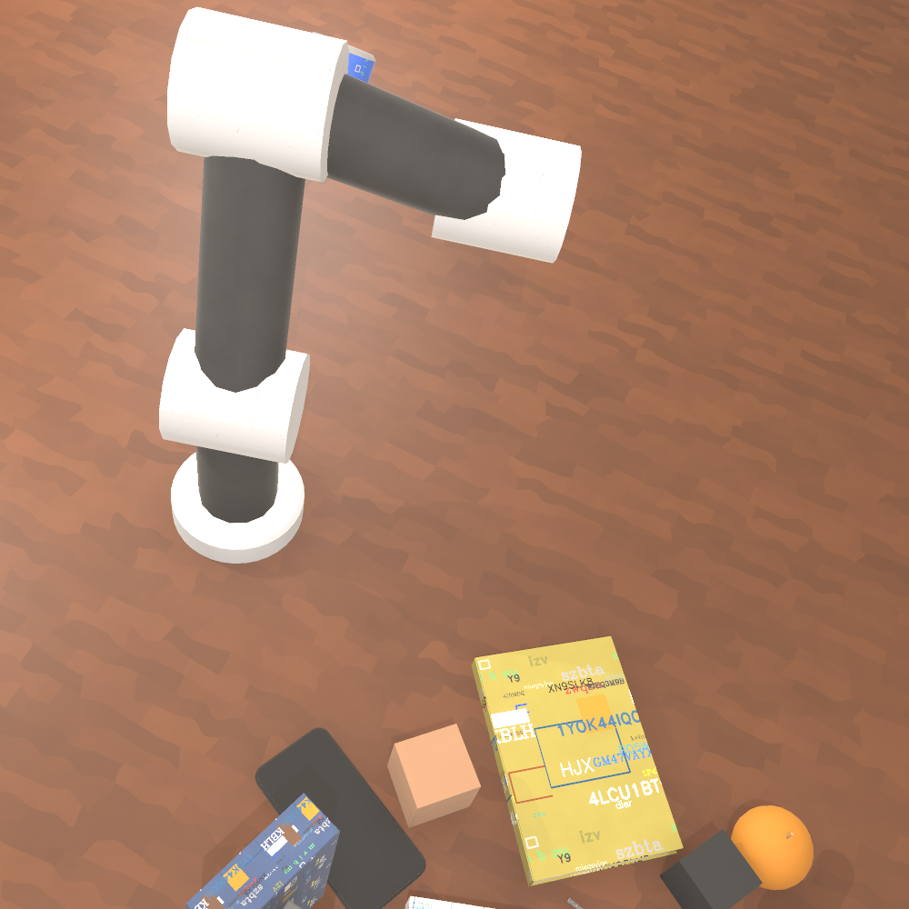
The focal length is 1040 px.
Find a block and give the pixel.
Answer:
[711,875]

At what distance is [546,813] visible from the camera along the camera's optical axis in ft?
2.964

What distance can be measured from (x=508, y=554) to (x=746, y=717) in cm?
28.1

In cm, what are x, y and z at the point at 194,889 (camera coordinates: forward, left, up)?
(84.0, 21.1, -35.2)

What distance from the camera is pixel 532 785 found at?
915mm

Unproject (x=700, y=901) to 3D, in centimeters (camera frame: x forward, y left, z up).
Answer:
(86.0, -20.4, -37.0)

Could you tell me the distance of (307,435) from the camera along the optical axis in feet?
3.652

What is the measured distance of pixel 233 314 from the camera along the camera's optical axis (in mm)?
806

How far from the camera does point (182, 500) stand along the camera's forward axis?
3.291ft

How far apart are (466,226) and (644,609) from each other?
1.453 feet

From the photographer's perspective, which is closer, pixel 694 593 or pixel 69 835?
pixel 69 835

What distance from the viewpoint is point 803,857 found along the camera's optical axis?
0.876m

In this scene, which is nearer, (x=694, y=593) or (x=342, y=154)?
(x=342, y=154)

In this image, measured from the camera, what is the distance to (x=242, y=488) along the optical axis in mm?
951

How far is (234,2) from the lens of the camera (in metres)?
1.540

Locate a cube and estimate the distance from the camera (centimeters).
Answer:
[433,774], 86.7 centimeters

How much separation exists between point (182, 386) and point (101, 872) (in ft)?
1.303

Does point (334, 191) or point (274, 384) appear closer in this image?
point (274, 384)

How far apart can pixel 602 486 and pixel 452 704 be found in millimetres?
309
